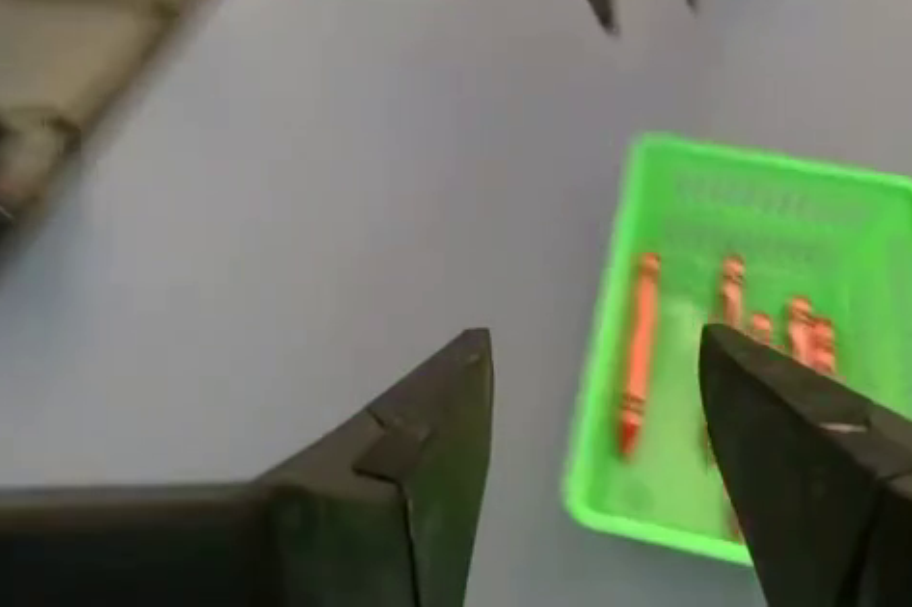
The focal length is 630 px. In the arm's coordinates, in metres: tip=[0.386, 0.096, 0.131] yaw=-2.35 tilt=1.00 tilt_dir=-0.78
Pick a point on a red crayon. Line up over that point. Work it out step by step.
Red crayon: pixel (646, 276)
Where the gripper would land: (573, 499)
Gap right in the image ≈ 0.037 m
Gap up in the image ≈ 0.106 m
Image right, in the arm's axes = (cos(yaw), sin(yaw)) = (cos(-2.35), sin(-2.35)) = (-0.703, -0.711)
Image up, in the arm's axes = (-sin(yaw), cos(yaw)) = (0.711, -0.703)
Move = gap right * image right + gap up * image up = 0.037 * (-0.703, -0.711) + 0.106 * (0.711, -0.703) = (0.049, -0.101) m
Goal = tip + move = (0.386, 0.096) + (0.049, -0.101) = (0.435, -0.005) m
Distance to move = sqrt(0.049^2 + (-0.101)^2) = 0.112 m
Lined up to begin with (within 0.02 m)? 0.112 >= 0.02, so no
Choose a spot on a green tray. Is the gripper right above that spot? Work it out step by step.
Green tray: pixel (828, 224)
Where the gripper would land: (573, 499)
Gap right in the image ≈ 0.110 m
Gap up in the image ≈ 0.117 m
Image right, in the arm's axes = (cos(yaw), sin(yaw)) = (cos(-2.35), sin(-2.35)) = (-0.703, -0.711)
Image up, in the arm's axes = (-sin(yaw), cos(yaw)) = (0.711, -0.703)
Move = gap right * image right + gap up * image up = 0.110 * (-0.703, -0.711) + 0.117 * (0.711, -0.703) = (0.006, -0.160) m
Goal = tip + move = (0.386, 0.096) + (0.006, -0.160) = (0.392, -0.064) m
Distance to move = sqrt(0.006^2 + (-0.160)^2) = 0.160 m
Lined up (within 0.02 m)? 0.160 >= 0.02, so no
